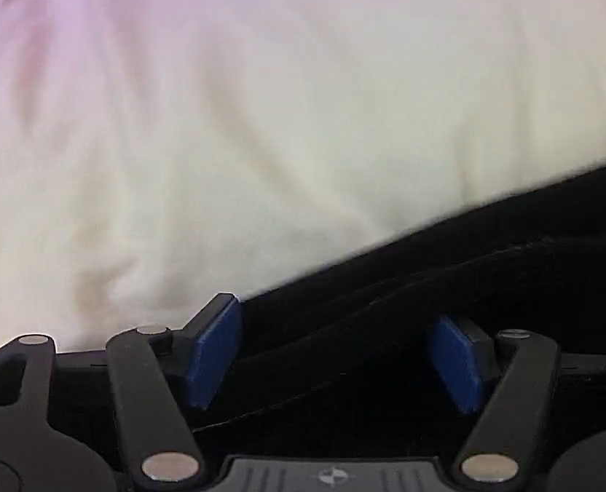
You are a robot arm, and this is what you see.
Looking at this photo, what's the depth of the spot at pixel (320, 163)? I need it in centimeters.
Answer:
22.9 cm, roughly.
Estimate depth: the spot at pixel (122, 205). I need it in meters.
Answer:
I'd say 0.237 m.
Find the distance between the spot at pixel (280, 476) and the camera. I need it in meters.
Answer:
0.065 m, roughly.
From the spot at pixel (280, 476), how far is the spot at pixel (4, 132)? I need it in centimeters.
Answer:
Around 27.7 cm.
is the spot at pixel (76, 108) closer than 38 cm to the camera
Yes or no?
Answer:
Yes.
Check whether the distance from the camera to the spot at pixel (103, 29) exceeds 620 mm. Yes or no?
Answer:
No.
